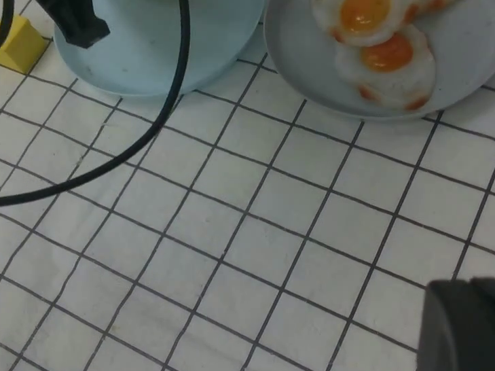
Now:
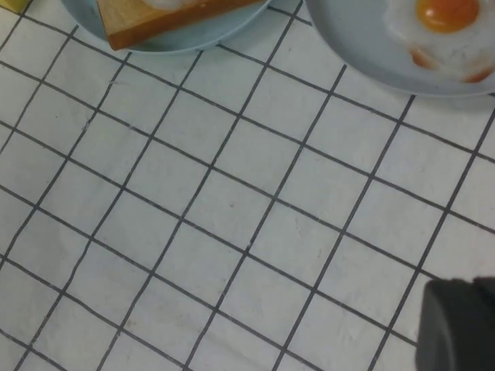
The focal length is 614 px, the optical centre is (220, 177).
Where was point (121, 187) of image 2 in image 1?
[110, 210]
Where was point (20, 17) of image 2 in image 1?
[25, 76]
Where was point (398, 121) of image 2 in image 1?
[351, 145]
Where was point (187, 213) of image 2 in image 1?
[168, 229]
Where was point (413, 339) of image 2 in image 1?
[373, 328]
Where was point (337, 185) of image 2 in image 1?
[300, 199]
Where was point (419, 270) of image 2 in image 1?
[374, 266]
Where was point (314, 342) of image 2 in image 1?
[282, 335]
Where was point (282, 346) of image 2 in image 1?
[254, 340]
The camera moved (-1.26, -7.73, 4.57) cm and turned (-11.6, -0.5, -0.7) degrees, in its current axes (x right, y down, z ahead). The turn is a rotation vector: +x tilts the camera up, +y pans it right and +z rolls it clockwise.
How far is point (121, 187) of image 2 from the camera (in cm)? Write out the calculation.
Same point in image 1: (110, 210)
Lens distortion: small
Without the rotation = (110, 210) rotated by (11.6, 0.5, 0.7) degrees = (115, 84)
Shift in y = 84 − 187 = -103 px
Pixels from centre = 84 − 177 = -93 px
Depth = (focal length × move down − pixels from centre × move ahead) ÷ shift = (614 × (-7.73) − (-93) × 4.57) ÷ (-103) = (-4746.22 − (-425.01)) ÷ (-103) = -4321.21 ÷ (-103) = 42.0 cm
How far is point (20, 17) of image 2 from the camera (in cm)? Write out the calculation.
Same point in image 1: (25, 76)
Lens distortion: small
Without the rotation = (25, 76) rotated by (11.6, 0.5, 0.7) degrees = (22, -60)
Shift in y = -60 − 17 = -77 px
Pixels from centre = -60 − 177 = -237 px
Depth = (focal length × move down − pixels from centre × move ahead) ÷ shift = (614 × (-7.73) − (-237) × 4.57) ÷ (-77) = (-4746.22 − (-1083.09)) ÷ (-77) = -3663.13 ÷ (-77) = 47.6 cm
